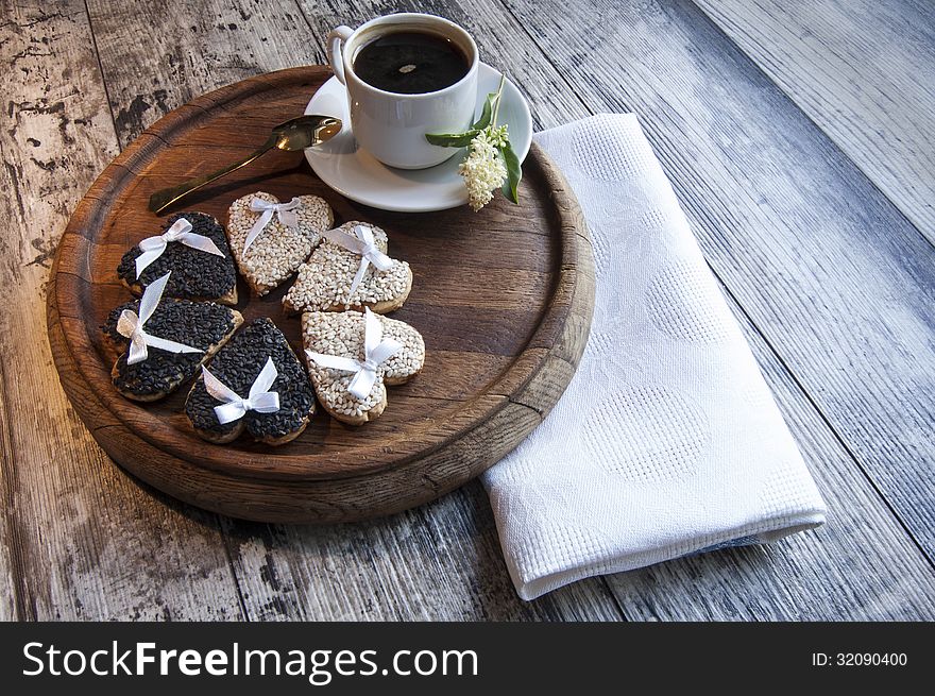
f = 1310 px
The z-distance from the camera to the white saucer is 79.2 cm.
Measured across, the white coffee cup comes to 8.2 cm.
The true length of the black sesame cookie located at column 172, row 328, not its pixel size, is 7.7 cm.
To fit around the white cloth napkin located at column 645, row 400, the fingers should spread 17.0 cm.
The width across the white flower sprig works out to 5.0 cm.
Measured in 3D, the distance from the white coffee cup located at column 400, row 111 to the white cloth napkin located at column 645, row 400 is 21.9 cm.
